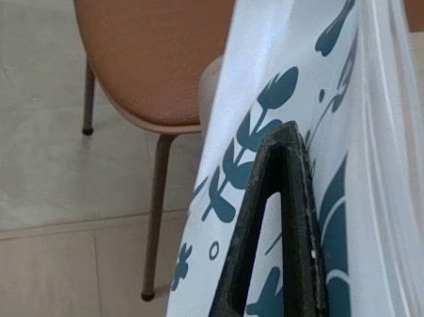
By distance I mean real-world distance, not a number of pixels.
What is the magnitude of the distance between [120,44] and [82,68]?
0.646m

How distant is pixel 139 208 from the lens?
4.016ft

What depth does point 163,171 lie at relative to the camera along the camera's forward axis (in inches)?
33.77

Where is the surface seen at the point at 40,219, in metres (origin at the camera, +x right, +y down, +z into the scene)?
(-0.331, 0.118, 1.204)

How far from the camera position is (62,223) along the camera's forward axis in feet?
3.935

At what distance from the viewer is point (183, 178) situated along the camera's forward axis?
126.4cm

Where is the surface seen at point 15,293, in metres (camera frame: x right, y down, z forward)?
(-0.351, 0.243, 1.112)

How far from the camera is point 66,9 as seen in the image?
1.577 m

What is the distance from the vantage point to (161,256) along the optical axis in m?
1.155

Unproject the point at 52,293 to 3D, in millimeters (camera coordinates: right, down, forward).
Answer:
(-287, 244, 1113)

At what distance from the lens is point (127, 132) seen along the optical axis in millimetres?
1341

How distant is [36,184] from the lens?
49.32 inches

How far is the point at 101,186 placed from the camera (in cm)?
125.3
